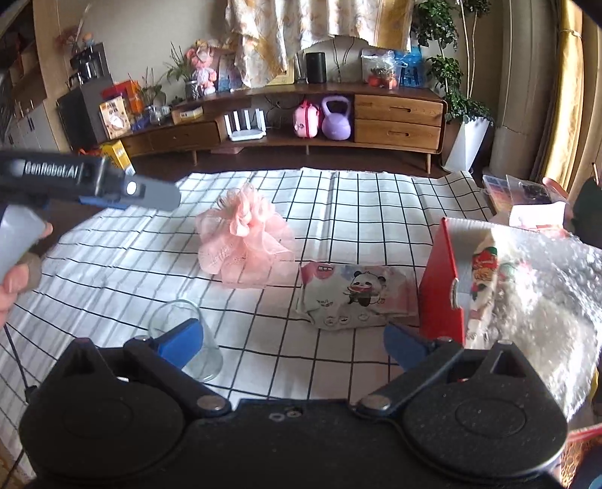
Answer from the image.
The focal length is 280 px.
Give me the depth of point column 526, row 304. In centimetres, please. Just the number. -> 17.4
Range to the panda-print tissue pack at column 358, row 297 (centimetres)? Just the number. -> 30.1
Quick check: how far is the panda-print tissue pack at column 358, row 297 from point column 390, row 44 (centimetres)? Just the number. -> 161.3
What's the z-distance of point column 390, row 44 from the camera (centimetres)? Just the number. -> 119.8
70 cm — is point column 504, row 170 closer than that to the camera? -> No.
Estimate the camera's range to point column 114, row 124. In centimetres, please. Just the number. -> 169.7
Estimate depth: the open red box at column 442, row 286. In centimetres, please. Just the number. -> 22.2
